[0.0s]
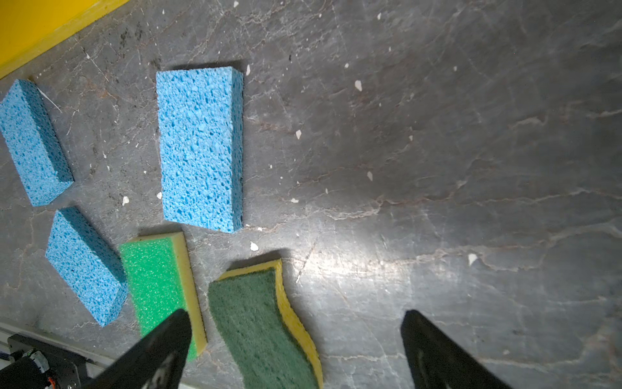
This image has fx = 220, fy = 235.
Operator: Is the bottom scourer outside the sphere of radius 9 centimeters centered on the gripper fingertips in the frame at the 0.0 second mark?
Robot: yes
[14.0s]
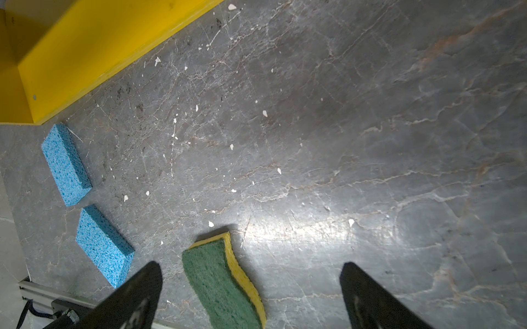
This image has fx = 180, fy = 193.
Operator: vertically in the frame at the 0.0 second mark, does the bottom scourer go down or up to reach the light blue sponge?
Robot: up
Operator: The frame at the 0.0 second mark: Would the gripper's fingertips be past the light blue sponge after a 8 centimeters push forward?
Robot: no
